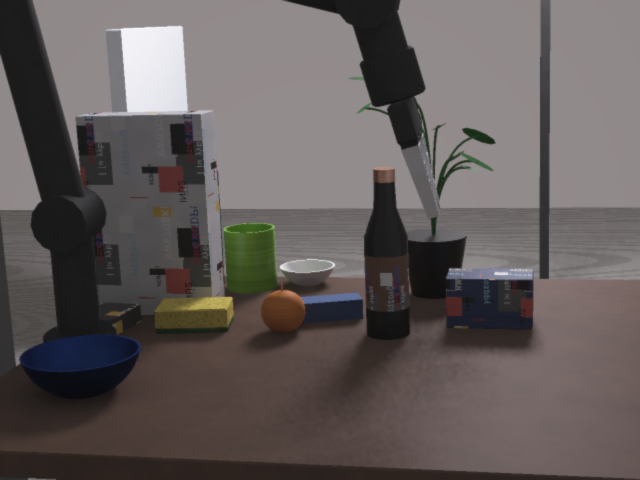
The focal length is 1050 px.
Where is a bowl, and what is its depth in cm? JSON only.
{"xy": [81, 358], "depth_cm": 132.7}
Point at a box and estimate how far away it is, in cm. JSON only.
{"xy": [489, 298], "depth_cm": 144.7}
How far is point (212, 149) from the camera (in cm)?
155.9
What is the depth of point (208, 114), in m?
1.54
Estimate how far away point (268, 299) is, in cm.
146.4
